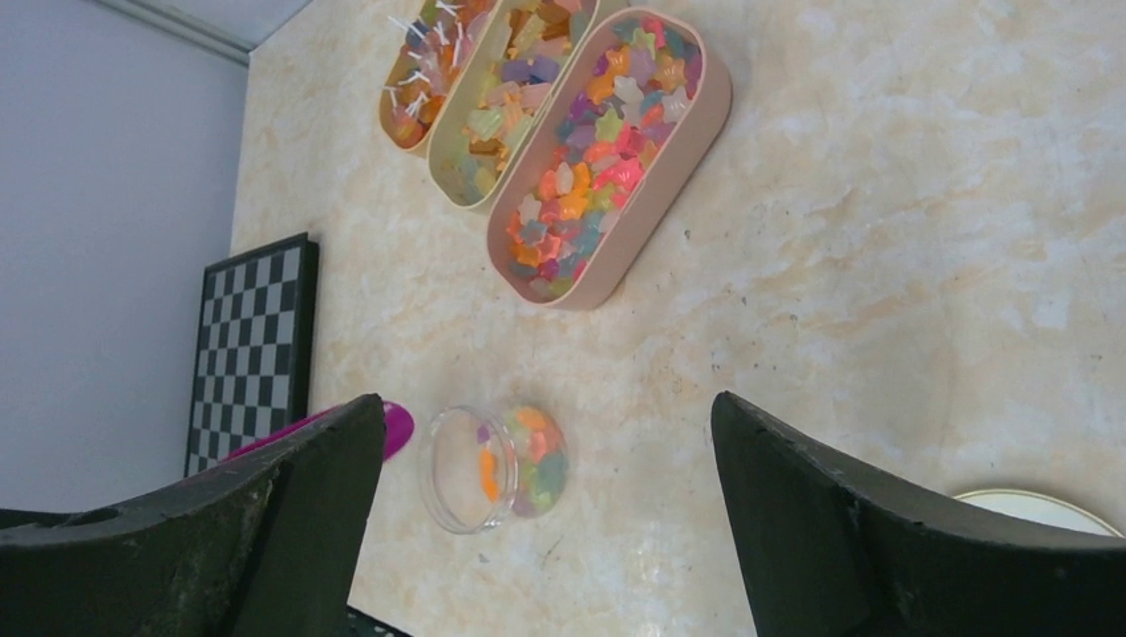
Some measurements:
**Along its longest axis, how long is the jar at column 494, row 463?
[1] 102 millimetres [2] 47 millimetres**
1

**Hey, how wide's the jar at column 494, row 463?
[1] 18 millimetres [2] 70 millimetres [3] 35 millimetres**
2

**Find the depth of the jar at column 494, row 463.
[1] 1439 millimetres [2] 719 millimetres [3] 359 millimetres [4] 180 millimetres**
3

